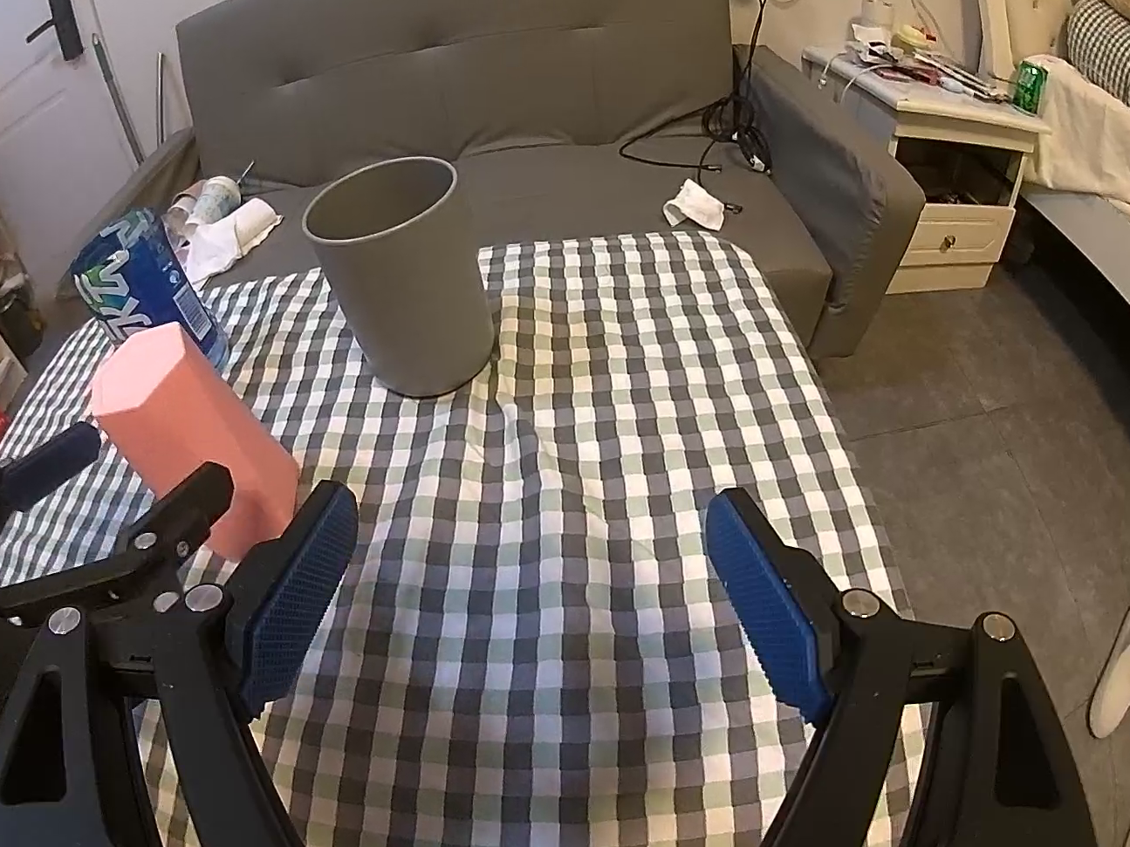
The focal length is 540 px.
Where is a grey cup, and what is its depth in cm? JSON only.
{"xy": [391, 234], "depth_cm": 19.6}
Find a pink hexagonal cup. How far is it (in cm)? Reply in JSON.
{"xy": [158, 395], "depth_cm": 15.7}
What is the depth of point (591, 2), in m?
0.840
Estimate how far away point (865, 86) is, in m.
0.787
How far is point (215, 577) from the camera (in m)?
0.197
